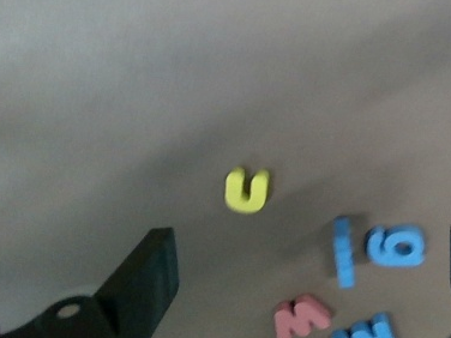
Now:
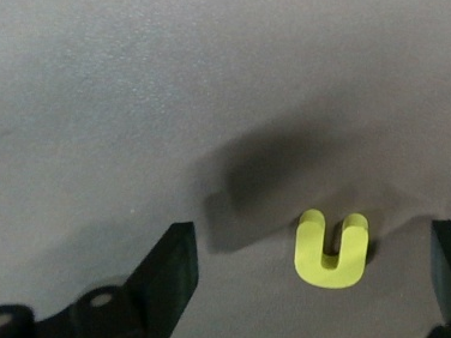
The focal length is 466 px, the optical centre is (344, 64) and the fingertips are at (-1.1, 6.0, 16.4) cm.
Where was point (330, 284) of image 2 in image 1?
[246, 210]
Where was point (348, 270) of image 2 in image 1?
[256, 201]
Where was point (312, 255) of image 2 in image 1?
[236, 193]
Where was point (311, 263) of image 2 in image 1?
[235, 198]
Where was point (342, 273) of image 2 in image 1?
[253, 202]
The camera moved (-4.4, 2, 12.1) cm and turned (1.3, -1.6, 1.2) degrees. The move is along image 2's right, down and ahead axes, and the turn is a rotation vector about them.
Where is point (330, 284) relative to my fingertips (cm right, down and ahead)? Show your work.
In image 1: (246, 210)
Lens distortion: small
Without the rotation = (246, 210) rotated by (-1.3, 1.6, -1.2) degrees = (262, 223)
Parallax in x = 262 - 330 = -68 px
Pixels from centre = 262 - 344 = -82 px
Depth = (focal length * move right - pixels from centre * move ahead) / parallax = (466 * (-4.4) - (-82) * 12.1) / (-68) = (-2050.4 - (-992.2)) / (-68) = -1058.2 / (-68) = 15.6 cm
Right of the camera = (x - centre x) * depth / focal length = (330 - 344) * 15.6 / 466 = -0.5 cm
Down from the camera = (y - centre y) * depth / focal length = (284 - 64) * 15.6 / 466 = 7.4 cm
From the fingertips = (right, down, depth) - fingertips = (-0.5, 7.4, 15.6) - (-1.1, 6.0, 16.4) = (0.6, 1.4, -0.8) cm
Is that point where the fingertips would close? maybe
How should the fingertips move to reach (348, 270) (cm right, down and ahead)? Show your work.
In image 1: (256, 201)
Lens distortion: small
Without the rotation = (256, 201) rotated by (-1.3, 1.6, -1.2) degrees = (272, 214)
Parallax in x = 272 - 348 = -76 px
Pixels from centre = 272 - 344 = -72 px
Depth = (focal length * move right - pixels from centre * move ahead) / parallax = (466 * (-4.4) - (-72) * 12.1) / (-76) = (-2050.4 - (-871.2)) / (-76) = -1179.2 / (-76) = 15.5 cm
Right of the camera = (x - centre x) * depth / focal length = (348 - 344) * 15.5 / 466 = 0.1 cm
Down from the camera = (y - centre y) * depth / focal length = (270 - 64) * 15.5 / 466 = 6.9 cm
From the fingertips = (right, down, depth) - fingertips = (0.1, 6.9, 15.5) - (-1.1, 6.0, 16.4) = (1.2, 0.9, -0.9) cm
Is that point where the fingertips would close? yes
